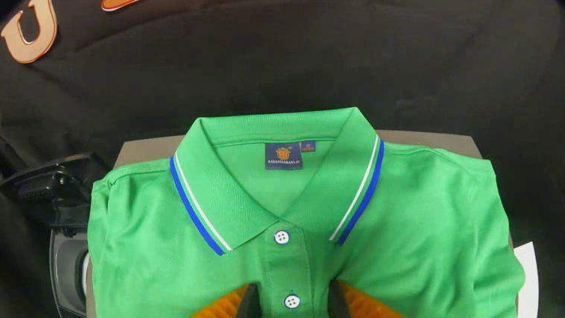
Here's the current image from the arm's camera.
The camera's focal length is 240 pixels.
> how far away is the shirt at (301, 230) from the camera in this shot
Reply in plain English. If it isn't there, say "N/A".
The depth is 0.142 m.
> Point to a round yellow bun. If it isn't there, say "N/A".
N/A
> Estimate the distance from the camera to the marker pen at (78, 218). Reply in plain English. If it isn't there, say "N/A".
N/A
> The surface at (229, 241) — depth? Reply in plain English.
That's 0.141 m.
